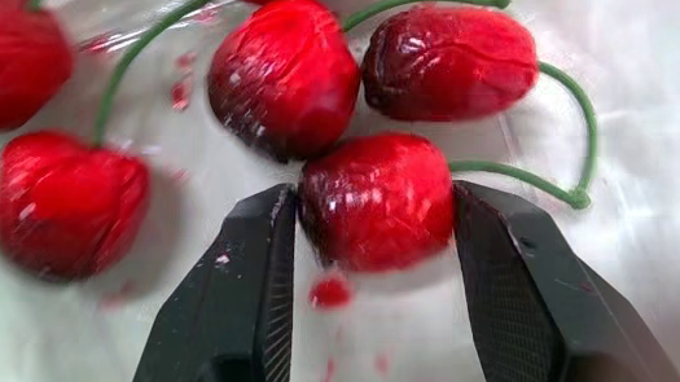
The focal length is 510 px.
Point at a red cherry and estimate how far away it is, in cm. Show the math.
Position in the image: (378, 202)
Edge pixels: (299, 211), (453, 194)
Apparent size = sqrt((453 - 299)**2 + (211 - 194)**2) = 155 px
Actual size ~ 2.9 cm
Distance = focal length * actual size / apparent size = 510 * 2.9 / 155 = 9.5 cm
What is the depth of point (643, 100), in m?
0.108
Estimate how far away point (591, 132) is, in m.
0.109
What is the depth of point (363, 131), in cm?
11.2
